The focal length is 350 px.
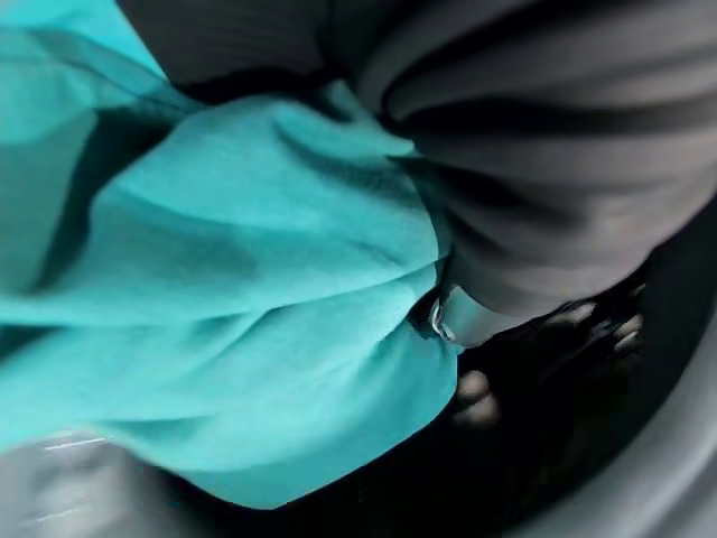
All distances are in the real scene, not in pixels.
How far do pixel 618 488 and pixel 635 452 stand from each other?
1.2cm

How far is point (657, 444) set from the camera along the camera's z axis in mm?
104

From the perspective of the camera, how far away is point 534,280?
0.09 metres

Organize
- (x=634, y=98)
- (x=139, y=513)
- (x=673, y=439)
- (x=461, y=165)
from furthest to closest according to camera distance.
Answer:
(x=139, y=513) → (x=673, y=439) → (x=461, y=165) → (x=634, y=98)

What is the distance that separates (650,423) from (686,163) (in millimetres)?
82

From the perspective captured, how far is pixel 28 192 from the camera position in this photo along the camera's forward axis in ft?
0.28

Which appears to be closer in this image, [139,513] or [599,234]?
[599,234]

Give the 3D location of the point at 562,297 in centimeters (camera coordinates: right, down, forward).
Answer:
(4.8, 0.2, 8.6)

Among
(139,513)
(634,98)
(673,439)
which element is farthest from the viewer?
(139,513)

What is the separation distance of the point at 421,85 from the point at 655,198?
0.05m

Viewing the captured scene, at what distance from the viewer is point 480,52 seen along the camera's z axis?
61mm

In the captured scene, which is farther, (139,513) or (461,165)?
(139,513)

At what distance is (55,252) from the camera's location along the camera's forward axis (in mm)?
84

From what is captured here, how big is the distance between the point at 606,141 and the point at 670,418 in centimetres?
9.0

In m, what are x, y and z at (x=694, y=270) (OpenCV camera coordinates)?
(0.089, -0.005, 0.095)

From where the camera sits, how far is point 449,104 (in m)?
0.07

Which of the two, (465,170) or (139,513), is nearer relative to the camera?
(465,170)

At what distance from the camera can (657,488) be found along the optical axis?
0.10 m

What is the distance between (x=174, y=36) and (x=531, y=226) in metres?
0.09

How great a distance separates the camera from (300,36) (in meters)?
0.08

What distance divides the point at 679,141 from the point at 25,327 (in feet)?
0.47

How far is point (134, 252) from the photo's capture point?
0.264 ft

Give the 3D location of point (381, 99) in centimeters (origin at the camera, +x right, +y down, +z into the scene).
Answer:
(0.3, -4.3, 7.9)
